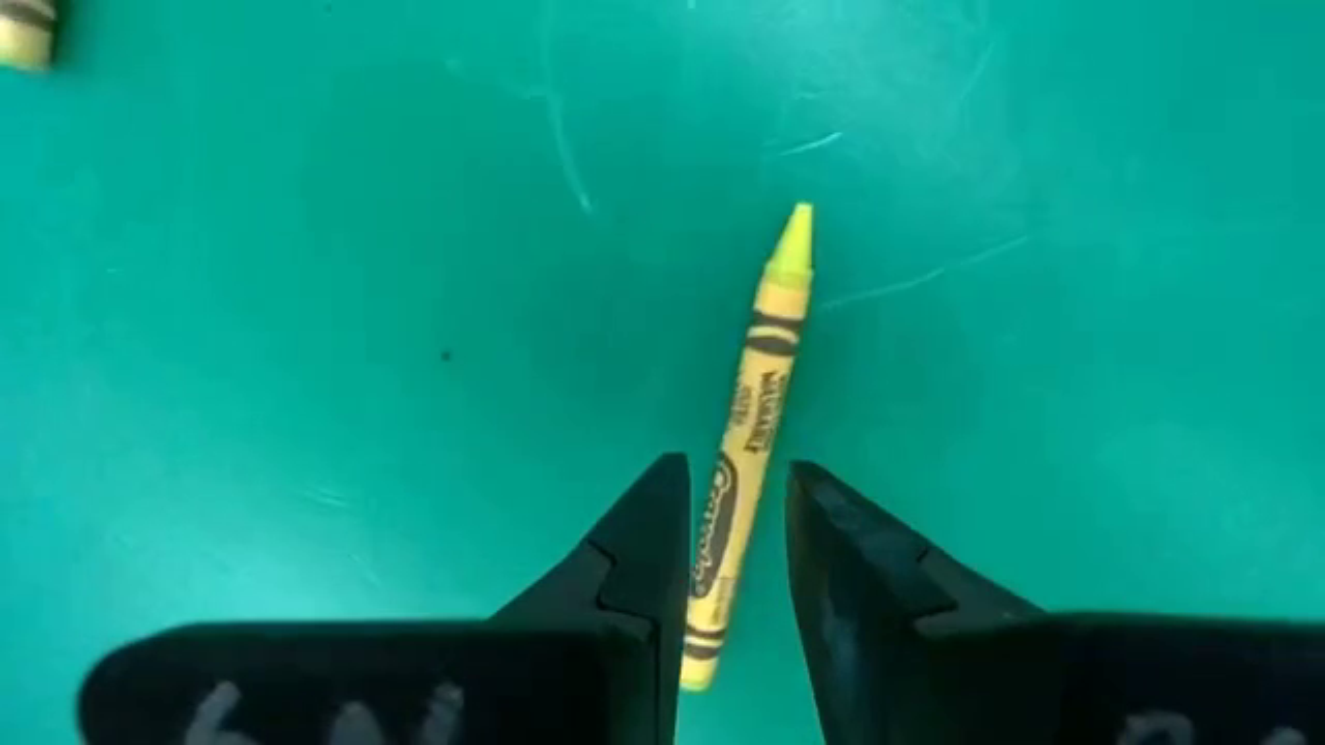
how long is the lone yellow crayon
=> 9.1 centimeters
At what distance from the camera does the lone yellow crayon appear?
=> 11.3 centimeters
